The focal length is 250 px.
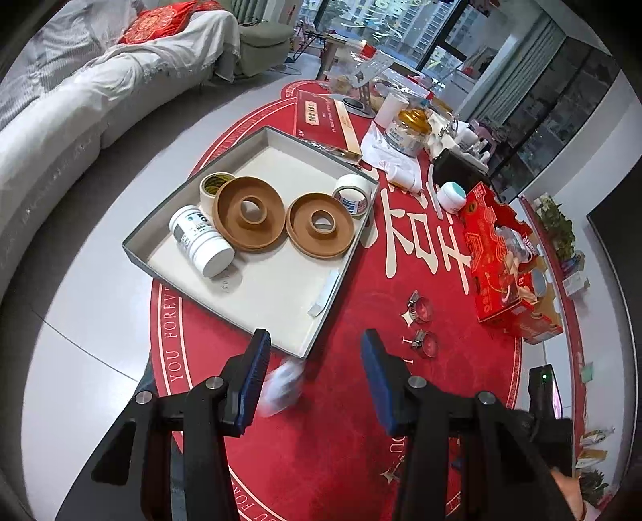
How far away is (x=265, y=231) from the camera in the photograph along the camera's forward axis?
0.263 meters

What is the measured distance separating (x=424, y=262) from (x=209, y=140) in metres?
1.086

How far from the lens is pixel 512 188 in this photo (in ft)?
5.089

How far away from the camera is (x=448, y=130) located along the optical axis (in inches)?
18.54

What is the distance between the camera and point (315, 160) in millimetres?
358

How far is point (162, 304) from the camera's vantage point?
205 millimetres

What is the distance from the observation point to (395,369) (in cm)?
8.7

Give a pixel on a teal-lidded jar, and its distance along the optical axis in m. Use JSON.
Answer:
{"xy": [452, 196], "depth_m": 0.418}

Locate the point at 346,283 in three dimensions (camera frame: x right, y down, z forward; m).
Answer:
(0.036, 0.011, 0.283)

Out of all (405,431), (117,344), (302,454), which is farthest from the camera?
(117,344)

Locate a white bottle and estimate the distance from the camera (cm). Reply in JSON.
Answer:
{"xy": [203, 241], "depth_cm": 20.4}

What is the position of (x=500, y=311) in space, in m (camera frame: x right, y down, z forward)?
(0.280, 0.057, 0.291)

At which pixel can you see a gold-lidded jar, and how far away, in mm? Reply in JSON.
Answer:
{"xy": [409, 128], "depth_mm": 457}

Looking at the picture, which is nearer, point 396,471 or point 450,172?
point 396,471

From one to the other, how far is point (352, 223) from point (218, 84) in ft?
5.765

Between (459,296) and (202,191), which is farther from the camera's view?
(459,296)

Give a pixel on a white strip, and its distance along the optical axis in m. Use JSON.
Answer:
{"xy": [325, 293], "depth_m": 0.238}

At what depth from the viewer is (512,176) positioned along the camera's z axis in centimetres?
156.0

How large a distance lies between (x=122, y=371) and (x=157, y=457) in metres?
0.653

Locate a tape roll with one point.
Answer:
[215, 186]

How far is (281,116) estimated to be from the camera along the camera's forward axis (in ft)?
1.422

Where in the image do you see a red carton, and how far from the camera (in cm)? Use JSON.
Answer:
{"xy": [506, 261], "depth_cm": 30.2}

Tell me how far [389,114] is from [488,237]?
40.5cm
